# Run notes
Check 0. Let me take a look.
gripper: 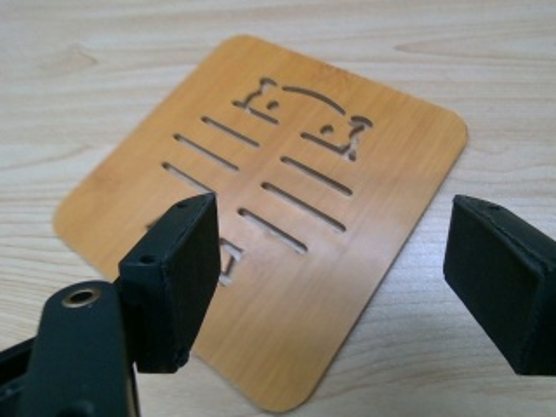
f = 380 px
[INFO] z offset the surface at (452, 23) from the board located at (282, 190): 29 millimeters
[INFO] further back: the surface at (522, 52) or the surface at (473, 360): The surface at (522, 52)
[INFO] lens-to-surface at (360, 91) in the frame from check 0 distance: 178 millimeters
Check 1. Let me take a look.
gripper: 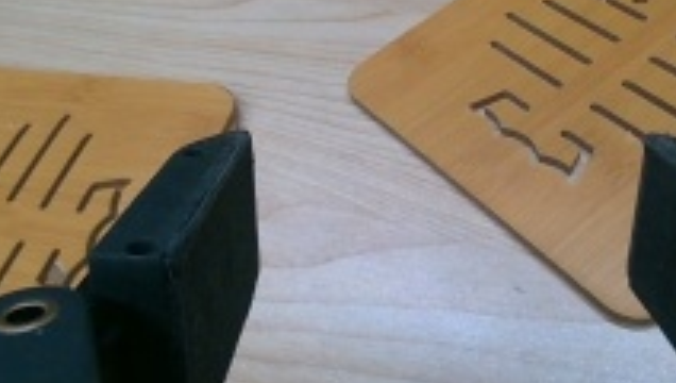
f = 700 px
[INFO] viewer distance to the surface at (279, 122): 257 millimeters
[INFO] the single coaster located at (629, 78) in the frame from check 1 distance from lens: 230 millimeters
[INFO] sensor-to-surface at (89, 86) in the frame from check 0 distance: 221 millimeters
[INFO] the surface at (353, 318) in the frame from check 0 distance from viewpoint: 133 millimeters
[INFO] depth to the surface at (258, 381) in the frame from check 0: 129 millimeters
